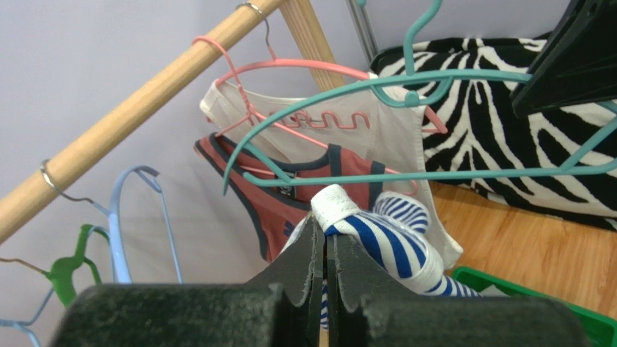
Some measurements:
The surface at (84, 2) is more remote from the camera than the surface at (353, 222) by 388 millimetres.
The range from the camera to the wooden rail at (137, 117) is 364 millimetres.
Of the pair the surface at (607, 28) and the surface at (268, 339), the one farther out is the surface at (607, 28).
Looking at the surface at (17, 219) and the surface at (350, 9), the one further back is the surface at (350, 9).
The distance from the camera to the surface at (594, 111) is 551 millimetres.
